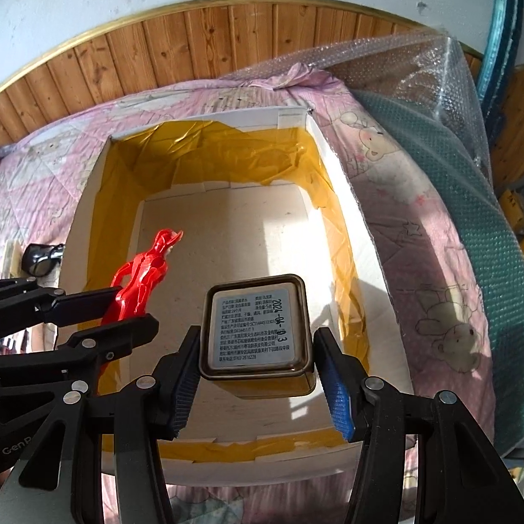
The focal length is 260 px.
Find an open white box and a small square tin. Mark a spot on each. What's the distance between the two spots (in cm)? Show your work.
Open white box: pixel (350, 205), depth ~ 17.7 cm
Small square tin: pixel (257, 327), depth ~ 10.4 cm
Offset in the image plane ~ 9.6 cm
Depth offset = 17.7 - 10.4 = 7.3 cm
Straight-line distance = sqrt(offset in the image plane**2 + depth offset**2) = sqrt(9.6**2 + 7.3**2) = 12.1 cm
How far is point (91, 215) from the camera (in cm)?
20.3
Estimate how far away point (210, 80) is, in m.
0.47
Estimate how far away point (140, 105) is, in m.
0.48
